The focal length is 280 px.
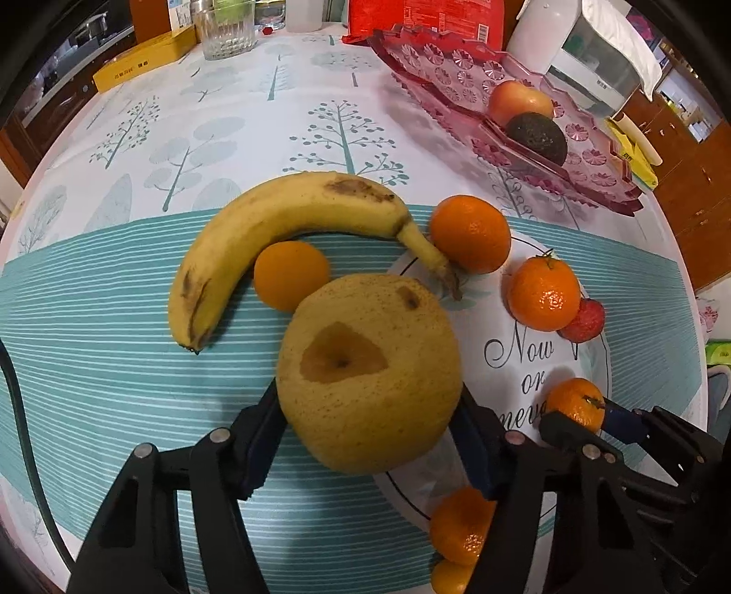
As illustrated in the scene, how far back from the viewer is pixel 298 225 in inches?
5.10

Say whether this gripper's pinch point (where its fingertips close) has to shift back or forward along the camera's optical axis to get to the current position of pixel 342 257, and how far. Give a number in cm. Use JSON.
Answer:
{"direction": "forward", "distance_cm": 1.9}

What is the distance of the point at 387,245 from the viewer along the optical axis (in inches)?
6.15

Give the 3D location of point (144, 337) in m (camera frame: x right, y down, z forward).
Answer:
(-0.119, 0.015, 0.119)

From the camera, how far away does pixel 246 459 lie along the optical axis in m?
0.068

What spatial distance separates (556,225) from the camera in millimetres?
191

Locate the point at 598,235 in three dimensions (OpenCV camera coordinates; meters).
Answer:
(0.239, -0.076, 0.204)

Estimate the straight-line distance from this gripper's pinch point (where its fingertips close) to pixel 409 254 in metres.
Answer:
0.075

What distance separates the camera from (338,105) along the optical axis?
19.8cm

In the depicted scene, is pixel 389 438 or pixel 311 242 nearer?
pixel 389 438

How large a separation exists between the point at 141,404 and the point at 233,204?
0.376 feet

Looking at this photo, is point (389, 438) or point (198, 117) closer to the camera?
point (389, 438)

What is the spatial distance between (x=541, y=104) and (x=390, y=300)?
0.876 ft

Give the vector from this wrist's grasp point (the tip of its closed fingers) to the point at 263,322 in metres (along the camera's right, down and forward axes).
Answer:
(-0.049, -0.028, 0.002)

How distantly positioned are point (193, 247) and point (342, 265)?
7.7cm

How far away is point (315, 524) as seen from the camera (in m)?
0.104

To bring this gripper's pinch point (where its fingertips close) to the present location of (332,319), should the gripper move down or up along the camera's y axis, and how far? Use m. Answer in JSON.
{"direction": "up", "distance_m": 0.032}

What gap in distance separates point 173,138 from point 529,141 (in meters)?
0.294

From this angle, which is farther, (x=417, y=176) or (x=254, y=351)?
(x=417, y=176)

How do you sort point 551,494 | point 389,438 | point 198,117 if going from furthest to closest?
point 198,117 → point 551,494 → point 389,438

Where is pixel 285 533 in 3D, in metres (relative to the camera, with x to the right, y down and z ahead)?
(-0.038, 0.108, 0.100)

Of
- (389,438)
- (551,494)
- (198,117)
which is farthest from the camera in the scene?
(198,117)

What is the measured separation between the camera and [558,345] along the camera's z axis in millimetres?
154

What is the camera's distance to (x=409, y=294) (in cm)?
9.0

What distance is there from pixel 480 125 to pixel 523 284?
0.086 metres

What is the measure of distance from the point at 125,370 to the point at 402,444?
0.480ft

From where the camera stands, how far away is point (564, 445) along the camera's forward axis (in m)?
0.105
